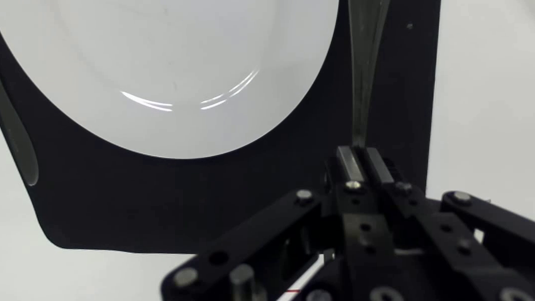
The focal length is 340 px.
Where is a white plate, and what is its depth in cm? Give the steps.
Pixel: (175, 48)
Opposite edges: (12, 53), (326, 53)
Size in the image = 326 − 12 = 314 px
Physical size ≈ 23.2 cm
Distance = focal length × physical size / size in the image = 340 × 23.2 / 314 = 25.1 cm
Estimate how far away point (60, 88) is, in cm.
26.5
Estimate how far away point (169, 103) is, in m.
0.27
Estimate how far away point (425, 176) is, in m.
0.28
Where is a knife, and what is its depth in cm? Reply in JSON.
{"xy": [5, 113], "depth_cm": 30.4}
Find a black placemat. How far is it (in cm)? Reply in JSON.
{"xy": [175, 204], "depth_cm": 32.0}
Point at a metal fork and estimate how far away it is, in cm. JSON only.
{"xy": [366, 22], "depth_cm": 14.9}
